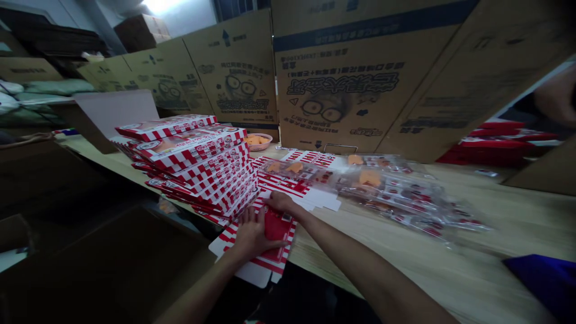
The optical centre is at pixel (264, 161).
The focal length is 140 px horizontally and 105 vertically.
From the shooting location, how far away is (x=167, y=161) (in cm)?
23.5

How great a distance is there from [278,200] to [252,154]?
48.9cm

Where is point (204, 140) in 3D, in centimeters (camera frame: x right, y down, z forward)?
(-11.9, -5.5, 28.3)

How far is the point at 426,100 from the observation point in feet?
1.519

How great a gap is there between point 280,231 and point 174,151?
1.201 feet

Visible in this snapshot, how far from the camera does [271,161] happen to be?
0.722 m

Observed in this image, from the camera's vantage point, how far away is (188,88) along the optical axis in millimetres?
878

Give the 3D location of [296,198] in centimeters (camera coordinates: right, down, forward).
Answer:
(11.2, 17.3, 49.0)

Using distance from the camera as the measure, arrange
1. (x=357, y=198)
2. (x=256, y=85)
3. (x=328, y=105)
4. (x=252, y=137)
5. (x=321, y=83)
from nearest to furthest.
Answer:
1. (x=357, y=198)
2. (x=321, y=83)
3. (x=328, y=105)
4. (x=256, y=85)
5. (x=252, y=137)

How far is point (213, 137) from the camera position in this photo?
294 mm

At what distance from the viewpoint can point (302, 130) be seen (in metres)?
0.721

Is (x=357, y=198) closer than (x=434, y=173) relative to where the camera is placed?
Yes

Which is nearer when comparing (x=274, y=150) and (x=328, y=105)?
(x=328, y=105)

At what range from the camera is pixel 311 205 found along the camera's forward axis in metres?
0.461

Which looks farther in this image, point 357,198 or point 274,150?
point 274,150

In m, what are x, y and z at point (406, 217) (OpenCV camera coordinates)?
(0.406, 0.213, 0.403)

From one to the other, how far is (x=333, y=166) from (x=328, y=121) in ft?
0.887

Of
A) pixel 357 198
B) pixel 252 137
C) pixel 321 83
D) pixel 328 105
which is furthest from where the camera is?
pixel 252 137

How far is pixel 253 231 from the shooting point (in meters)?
0.343

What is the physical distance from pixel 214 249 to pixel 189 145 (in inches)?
13.49

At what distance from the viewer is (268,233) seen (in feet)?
1.246

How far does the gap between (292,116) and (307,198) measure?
0.499 metres

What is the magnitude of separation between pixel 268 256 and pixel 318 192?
0.295 m
